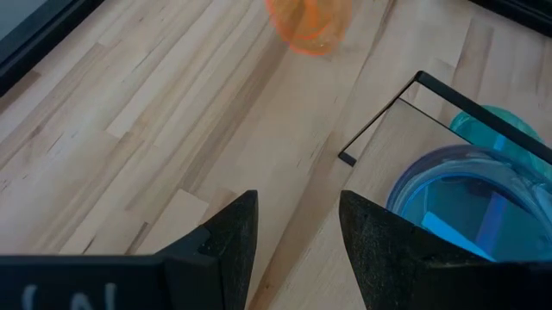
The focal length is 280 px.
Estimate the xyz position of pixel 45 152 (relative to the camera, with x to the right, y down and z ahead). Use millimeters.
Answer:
(-276, -6, 328)

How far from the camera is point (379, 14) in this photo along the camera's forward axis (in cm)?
47.2

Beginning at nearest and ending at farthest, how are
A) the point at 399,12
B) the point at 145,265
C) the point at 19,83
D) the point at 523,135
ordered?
1. the point at 145,265
2. the point at 523,135
3. the point at 19,83
4. the point at 399,12

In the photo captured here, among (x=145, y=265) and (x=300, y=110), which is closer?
(x=145, y=265)

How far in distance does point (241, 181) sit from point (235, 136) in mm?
61

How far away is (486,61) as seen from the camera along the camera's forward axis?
46.6 centimetres

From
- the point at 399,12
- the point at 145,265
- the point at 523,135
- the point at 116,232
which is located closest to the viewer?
the point at 145,265

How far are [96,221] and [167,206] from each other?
3.06 inches

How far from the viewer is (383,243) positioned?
0.072 metres

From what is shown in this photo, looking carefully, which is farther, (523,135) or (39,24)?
(39,24)

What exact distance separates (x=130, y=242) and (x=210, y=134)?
0.509ft

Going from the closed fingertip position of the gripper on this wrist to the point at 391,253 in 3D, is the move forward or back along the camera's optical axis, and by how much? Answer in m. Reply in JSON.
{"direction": "back", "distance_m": 0.041}

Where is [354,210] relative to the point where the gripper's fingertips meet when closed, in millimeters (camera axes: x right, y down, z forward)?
(14, -2, -19)

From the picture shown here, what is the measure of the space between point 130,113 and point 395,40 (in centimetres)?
41.9

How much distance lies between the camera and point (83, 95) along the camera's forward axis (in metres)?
0.358

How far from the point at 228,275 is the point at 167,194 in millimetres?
291

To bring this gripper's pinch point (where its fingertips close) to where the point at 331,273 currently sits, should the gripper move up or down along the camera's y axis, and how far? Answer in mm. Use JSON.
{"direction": "down", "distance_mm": 57}

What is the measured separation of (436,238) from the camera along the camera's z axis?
0.069 meters

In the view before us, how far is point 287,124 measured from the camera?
38.0 cm

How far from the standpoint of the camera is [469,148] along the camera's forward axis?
0.207m

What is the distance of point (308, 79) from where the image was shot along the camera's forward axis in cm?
40.9

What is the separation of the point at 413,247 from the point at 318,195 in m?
0.290

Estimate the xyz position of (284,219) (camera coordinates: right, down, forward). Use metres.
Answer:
(0.007, 0.074, 0.336)

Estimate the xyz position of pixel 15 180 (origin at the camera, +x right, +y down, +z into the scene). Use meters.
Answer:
(-0.297, 0.025, 0.313)

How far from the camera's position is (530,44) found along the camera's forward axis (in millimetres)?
493

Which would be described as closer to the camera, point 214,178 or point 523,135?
point 523,135

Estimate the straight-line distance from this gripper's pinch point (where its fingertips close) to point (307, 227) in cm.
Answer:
23.7
